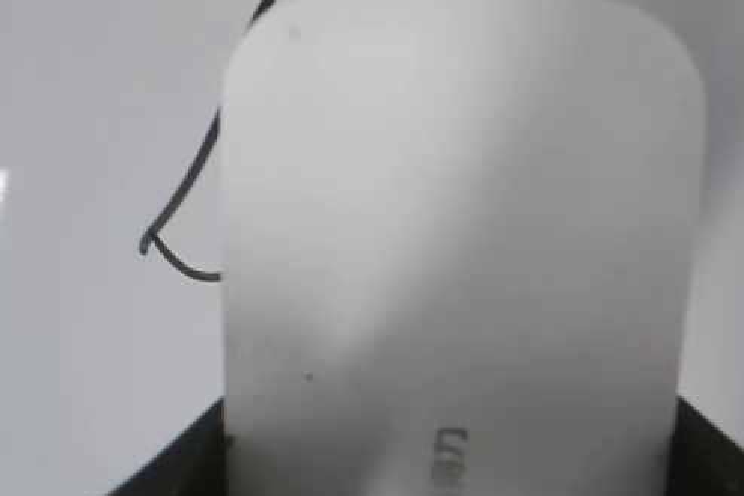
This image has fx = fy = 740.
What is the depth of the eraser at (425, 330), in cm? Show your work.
Physical size ≈ 6.1 cm
Endpoints: (225, 330), (681, 330)
Size in the image = 681 − 225 = 456 px
Distance from the camera = focal length × physical size / size in the image = 740 × 6.1 / 456 = 9.9 cm
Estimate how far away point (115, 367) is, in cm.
21.9
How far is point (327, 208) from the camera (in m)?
0.097
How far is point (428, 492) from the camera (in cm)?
10.4
